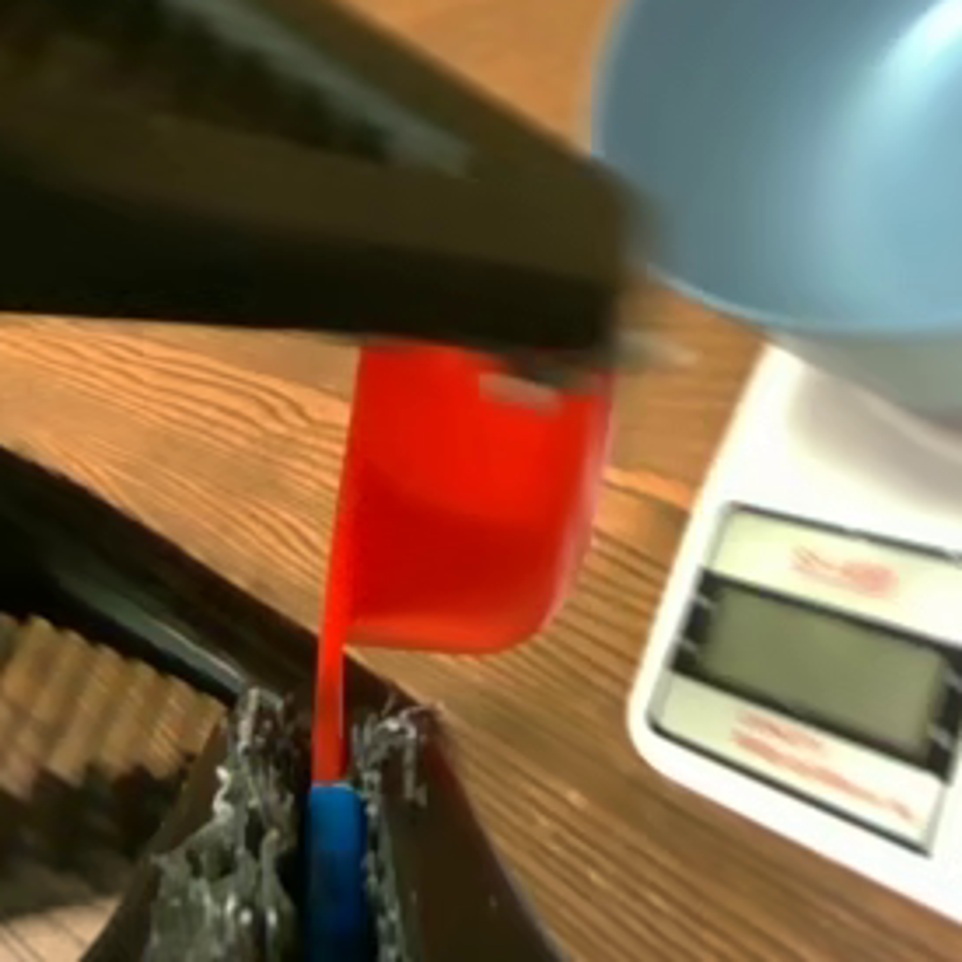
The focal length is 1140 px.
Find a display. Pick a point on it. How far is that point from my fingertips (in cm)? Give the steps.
Where the fingertips would meet: pixel (355, 772), depth ≈ 9.5 cm
Display: pixel (799, 659), depth ≈ 23.5 cm
Forward = object depth − fingertip depth = 23.5 − 9.5 = 14.0 cm
Right of the fingertips ≈ 9.2 cm
Down from the fingertips ≈ 2.8 cm
Total distance = √(forward² + right² + down²) = √(14.0² + 9.2² + 2.8²) = 17.0 cm
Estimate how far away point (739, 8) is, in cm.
26.4
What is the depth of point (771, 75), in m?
0.269
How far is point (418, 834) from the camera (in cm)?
6.9
